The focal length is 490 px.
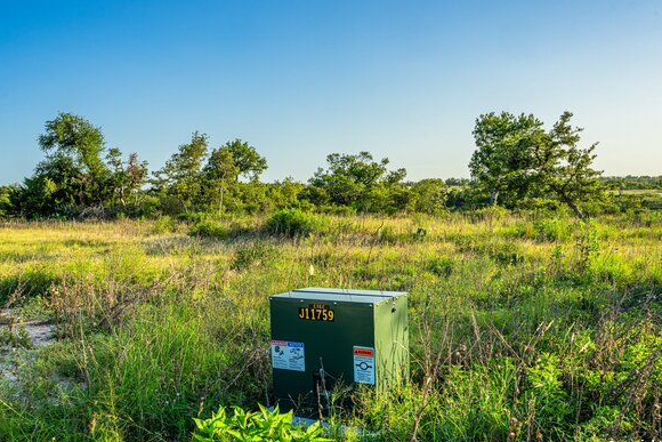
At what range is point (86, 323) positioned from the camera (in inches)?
225

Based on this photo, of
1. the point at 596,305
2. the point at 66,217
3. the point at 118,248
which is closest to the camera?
the point at 596,305

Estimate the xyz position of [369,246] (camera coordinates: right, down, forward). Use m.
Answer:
(0.93, 0.61, 11.99)

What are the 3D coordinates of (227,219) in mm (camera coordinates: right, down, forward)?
(-4323, -45, 20692)

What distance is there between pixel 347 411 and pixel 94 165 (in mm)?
38293

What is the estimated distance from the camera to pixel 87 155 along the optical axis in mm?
36928

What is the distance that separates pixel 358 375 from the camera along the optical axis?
3556 mm

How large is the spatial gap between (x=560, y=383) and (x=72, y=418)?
11.3 feet

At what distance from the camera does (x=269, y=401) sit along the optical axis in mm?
4131

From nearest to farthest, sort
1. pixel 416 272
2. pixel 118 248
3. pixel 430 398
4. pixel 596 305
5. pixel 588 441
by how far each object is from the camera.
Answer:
pixel 588 441 < pixel 430 398 < pixel 596 305 < pixel 416 272 < pixel 118 248

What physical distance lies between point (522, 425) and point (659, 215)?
15802 mm

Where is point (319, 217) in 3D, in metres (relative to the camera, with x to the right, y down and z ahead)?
(-0.40, -0.11, 16.33)

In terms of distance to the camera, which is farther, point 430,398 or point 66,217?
point 66,217

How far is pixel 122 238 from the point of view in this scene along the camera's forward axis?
1695 cm

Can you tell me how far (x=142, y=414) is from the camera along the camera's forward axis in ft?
11.4

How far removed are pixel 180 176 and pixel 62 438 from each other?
114 feet

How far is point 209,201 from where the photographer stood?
3488cm

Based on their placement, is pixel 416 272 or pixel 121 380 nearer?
pixel 121 380

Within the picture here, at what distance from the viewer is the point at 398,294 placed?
3853mm

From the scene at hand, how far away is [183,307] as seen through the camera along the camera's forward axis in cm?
582

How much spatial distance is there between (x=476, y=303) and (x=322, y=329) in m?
3.76

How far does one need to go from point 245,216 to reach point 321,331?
64.0 feet

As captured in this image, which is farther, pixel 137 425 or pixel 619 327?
pixel 619 327
